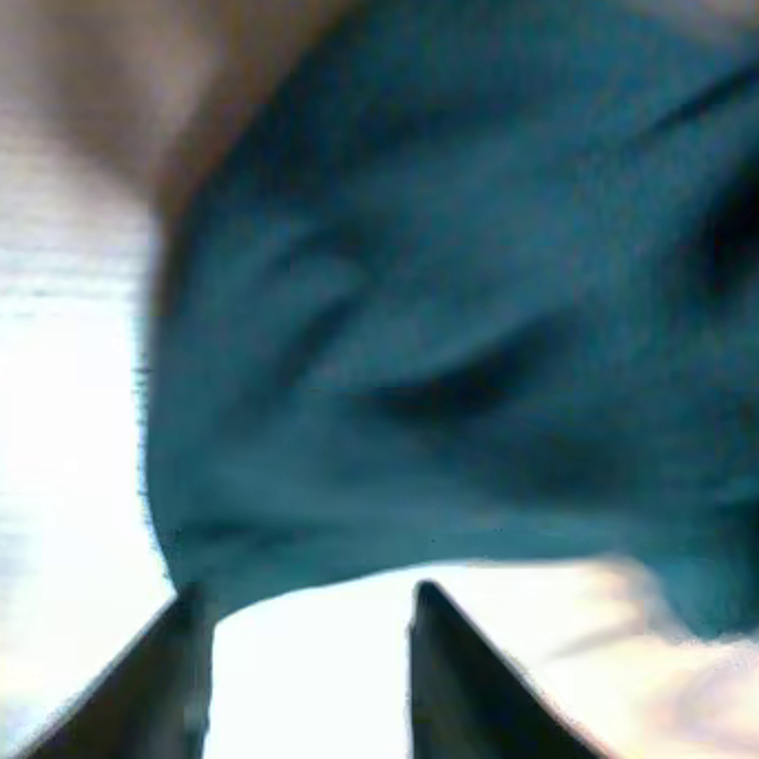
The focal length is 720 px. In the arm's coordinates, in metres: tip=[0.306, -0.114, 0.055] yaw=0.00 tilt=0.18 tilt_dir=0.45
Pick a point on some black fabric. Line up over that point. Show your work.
Black fabric: pixel (578, 319)
Where the gripper would land: (243, 411)
Error right in the picture ≈ 0.072 m
Error up in the picture ≈ 0.018 m
Picture right, in the arm's axes = (cos(yaw), sin(yaw)) = (cos(0.00), sin(0.00)) = (1.000, 0.000)
Picture up, in the arm's axes = (-sin(yaw), cos(yaw)) = (0.000, 1.000)
Move = error right × picture right + error up × picture up = 0.072 × (1.000, 0.000) + 0.018 × (0.000, 1.000) = (0.072, 0.018) m
Goal = tip + move = (0.306, -0.114) + (0.072, 0.018) = (0.378, -0.096) m
Distance to move = √(0.072² + 0.018²) = 0.074 m
Lined up before the move (within 0.02 m)? 0.074 ≥ 0.02, so no
